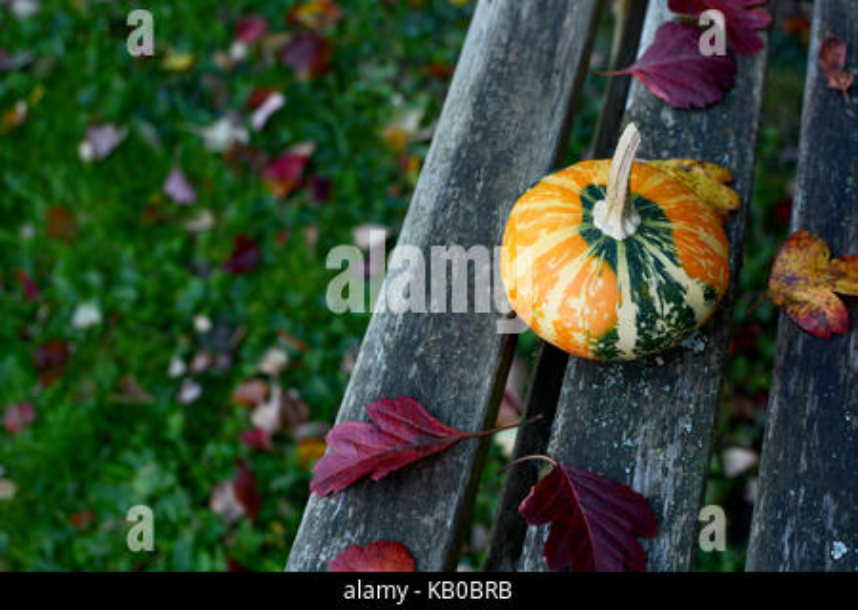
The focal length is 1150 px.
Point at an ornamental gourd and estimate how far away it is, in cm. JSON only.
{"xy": [618, 254], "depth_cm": 46.0}
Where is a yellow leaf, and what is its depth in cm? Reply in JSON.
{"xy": [702, 182], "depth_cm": 50.8}
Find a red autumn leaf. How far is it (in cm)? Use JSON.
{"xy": [384, 443], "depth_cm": 46.2}
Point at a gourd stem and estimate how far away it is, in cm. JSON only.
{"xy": [618, 189], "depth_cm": 45.0}
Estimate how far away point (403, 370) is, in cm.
48.8
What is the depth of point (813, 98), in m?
0.535
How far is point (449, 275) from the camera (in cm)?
50.5
